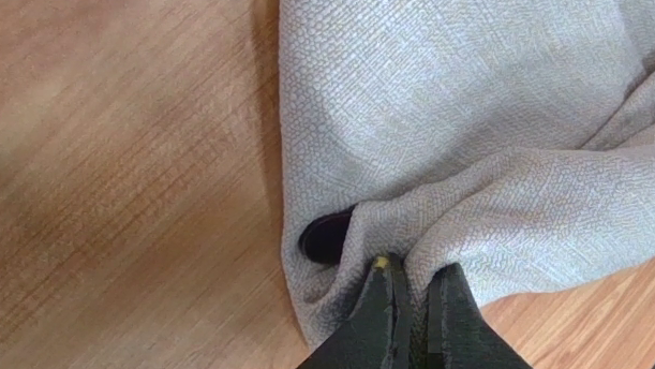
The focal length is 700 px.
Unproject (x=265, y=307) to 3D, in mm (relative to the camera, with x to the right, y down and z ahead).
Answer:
(-12, 25, 144)

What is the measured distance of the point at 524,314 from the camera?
20.7cm

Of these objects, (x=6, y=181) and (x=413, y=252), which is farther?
(x=413, y=252)

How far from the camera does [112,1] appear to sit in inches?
4.13

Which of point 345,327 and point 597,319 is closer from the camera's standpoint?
point 345,327

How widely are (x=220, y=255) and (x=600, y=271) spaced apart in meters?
0.092

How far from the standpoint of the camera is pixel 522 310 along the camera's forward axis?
0.205 metres

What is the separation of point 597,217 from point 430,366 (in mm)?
85

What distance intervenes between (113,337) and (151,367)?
11 millimetres

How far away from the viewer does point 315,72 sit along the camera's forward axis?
0.415 ft

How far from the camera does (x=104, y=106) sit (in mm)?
110

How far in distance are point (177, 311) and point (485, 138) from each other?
7.8cm

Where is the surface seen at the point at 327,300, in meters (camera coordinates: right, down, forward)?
(0.000, 0.024, 0.142)

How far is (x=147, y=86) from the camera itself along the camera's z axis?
0.370 feet

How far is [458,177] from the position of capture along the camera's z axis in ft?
0.502

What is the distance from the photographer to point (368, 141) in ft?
0.460

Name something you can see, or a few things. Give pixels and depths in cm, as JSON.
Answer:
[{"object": "napkin", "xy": [565, 3], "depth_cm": 16.0}]

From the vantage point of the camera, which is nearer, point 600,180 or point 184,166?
point 184,166
